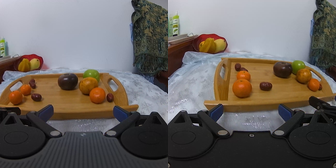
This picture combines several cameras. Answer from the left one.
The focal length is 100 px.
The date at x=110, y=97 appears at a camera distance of 231 millimetres.
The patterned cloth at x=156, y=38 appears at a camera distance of 538 millimetres.
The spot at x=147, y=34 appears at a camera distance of 511 millimetres.
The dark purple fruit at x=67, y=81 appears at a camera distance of 284 millimetres.
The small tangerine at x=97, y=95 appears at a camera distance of 223 millimetres.
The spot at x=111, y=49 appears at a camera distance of 690 millimetres.
